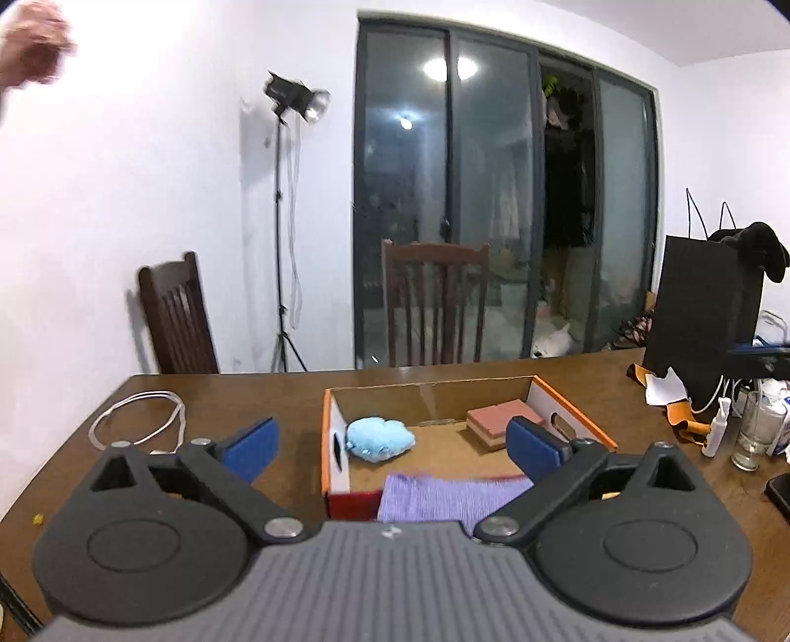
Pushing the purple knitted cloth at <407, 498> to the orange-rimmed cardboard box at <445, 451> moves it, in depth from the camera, farther
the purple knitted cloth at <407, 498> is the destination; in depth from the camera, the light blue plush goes closer
